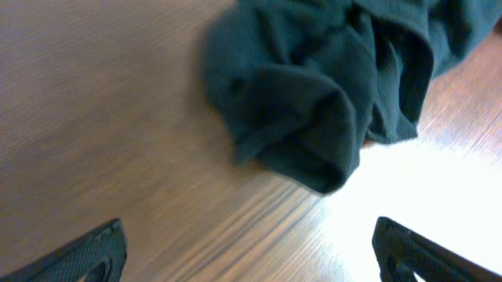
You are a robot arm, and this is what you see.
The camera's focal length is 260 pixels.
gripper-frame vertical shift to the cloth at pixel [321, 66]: 1.3 in up
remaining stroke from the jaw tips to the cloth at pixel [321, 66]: 6.1 in
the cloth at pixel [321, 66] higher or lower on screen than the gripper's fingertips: higher
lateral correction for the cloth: right
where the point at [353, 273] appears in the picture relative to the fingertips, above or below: below
